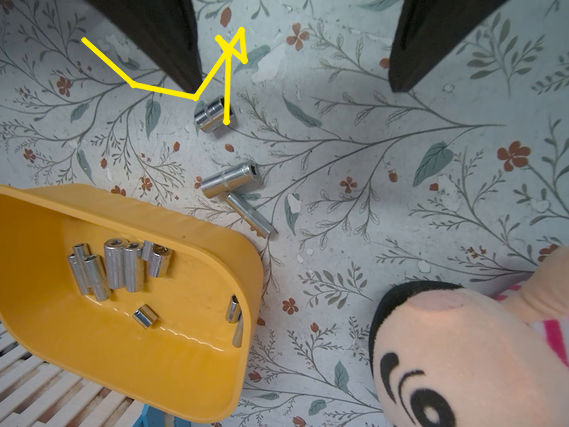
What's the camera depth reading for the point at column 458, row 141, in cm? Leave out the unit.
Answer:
15.7
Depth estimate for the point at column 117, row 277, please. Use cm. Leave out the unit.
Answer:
24.8
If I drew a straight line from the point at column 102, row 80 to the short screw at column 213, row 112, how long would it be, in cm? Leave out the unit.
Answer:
11.0
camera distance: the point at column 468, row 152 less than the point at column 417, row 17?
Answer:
no
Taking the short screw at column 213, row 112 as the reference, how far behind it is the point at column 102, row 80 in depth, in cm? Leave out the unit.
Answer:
2.9
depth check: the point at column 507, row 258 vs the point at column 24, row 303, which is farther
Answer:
point at column 24, row 303
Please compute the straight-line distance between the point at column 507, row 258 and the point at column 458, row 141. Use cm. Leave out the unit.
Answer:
9.2
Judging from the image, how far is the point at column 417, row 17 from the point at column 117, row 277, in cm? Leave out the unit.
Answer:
30.0
